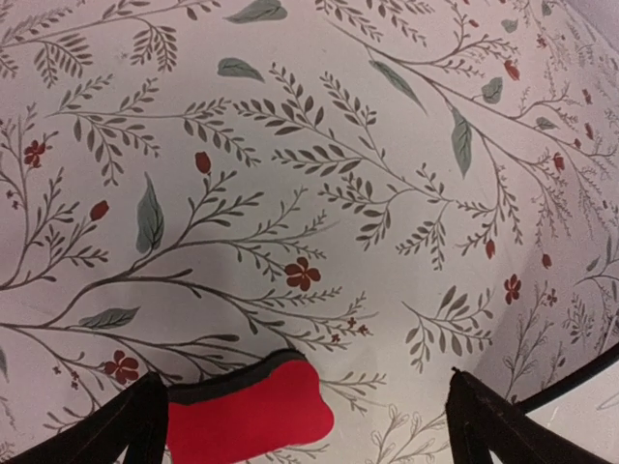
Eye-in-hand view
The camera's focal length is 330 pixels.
Q1. Depth check: which is nearer the camera, the floral cloth at <338, 145> or the point at <247, 418>?
A1. The point at <247, 418>.

Q2. checking depth order, the point at <551, 291> or the point at <152, 158> nearer the camera?
A2. The point at <152, 158>.

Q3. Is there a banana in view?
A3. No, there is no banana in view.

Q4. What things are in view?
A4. A floral-patterned surface, a red object with a dark edge, dark gripper tips and part of a white object with a black edge.

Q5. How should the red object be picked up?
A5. Center the gripper over it and close the jaws gently on its opposite sides.

Q6. What's the distance from my viewpoint to the point at <334, 86> in inches?
A6. 6 inches.

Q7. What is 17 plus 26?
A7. 43

